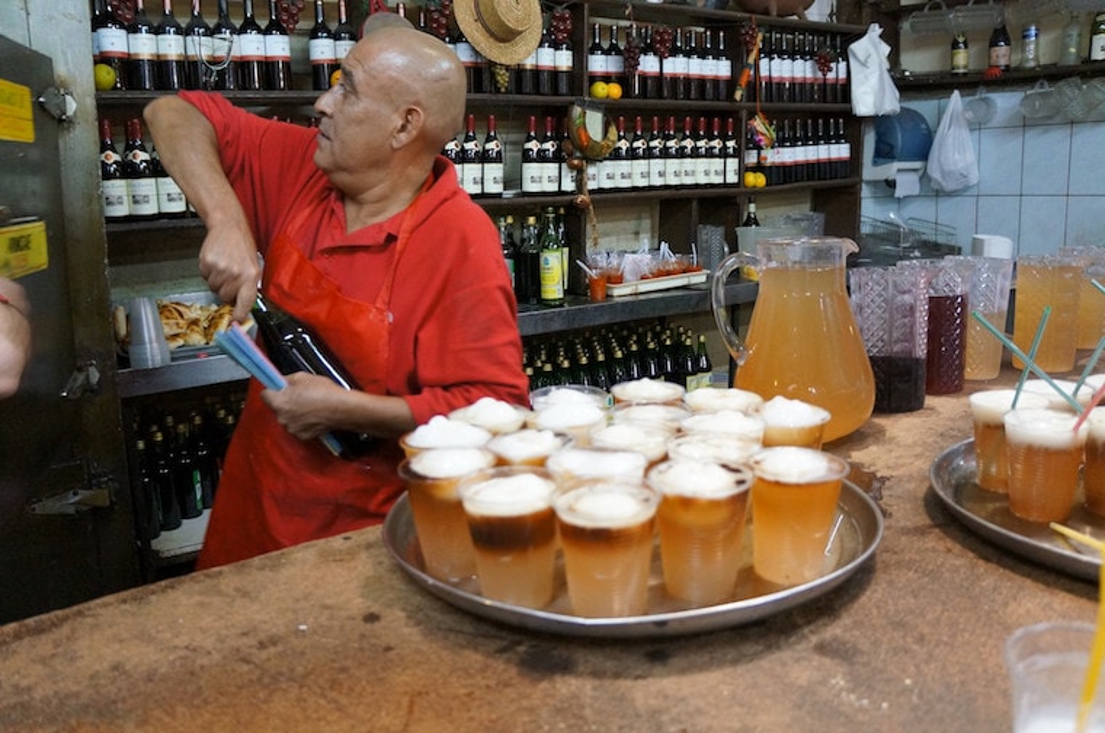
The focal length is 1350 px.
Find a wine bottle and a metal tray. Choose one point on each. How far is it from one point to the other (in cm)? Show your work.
Wine bottle: at (307, 359), depth ~ 163.6 cm
Metal tray: at (663, 608), depth ~ 114.8 cm
Offset across the image ~ 44.5 cm
Depth offset = 163.6 - 114.8 = 48.8 cm
Distance = sqrt(offset across the image**2 + depth offset**2) = sqrt(44.5**2 + 48.8**2) = 66.0 cm
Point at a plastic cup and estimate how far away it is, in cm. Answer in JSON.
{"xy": [701, 528], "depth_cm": 113.1}
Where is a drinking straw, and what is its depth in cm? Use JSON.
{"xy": [1027, 361], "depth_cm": 128.7}
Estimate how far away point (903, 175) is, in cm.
412.2
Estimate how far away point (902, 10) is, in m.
4.09
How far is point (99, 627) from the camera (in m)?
1.15
